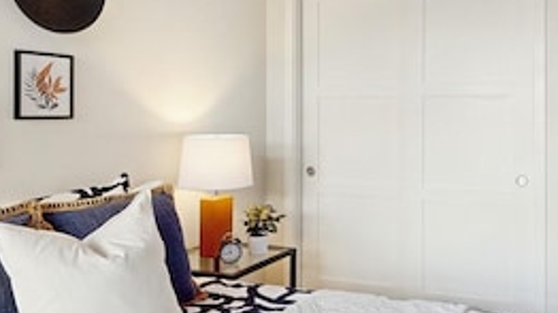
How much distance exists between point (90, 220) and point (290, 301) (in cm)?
70

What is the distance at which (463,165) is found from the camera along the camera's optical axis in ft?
10.0

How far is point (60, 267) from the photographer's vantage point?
1631 mm

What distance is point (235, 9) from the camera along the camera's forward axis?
11.0 feet

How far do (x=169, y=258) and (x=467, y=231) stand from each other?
5.65 feet

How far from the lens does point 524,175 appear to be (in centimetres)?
284

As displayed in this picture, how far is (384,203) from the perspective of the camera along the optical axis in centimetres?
339

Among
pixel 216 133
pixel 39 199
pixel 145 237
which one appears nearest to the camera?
pixel 145 237

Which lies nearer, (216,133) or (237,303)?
(237,303)

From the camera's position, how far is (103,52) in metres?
2.61

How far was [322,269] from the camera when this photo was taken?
3.63m

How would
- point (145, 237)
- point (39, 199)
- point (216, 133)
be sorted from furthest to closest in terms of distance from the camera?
point (216, 133), point (39, 199), point (145, 237)

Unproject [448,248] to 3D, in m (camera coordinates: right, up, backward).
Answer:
(1.00, -0.54, -3.16)

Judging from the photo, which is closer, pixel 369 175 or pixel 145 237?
pixel 145 237

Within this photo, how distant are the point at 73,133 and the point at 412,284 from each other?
6.48 ft

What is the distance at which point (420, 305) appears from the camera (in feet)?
6.16

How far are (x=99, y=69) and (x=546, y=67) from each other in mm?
2135

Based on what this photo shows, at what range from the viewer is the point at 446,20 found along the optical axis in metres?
3.02

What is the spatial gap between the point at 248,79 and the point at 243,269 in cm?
123

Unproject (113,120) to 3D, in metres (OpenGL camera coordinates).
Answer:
(-0.67, 0.17, -2.67)

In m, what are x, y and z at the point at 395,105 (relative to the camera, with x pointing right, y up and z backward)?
(0.72, 0.31, -3.29)

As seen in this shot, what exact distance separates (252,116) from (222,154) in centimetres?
82

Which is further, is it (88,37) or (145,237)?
(88,37)
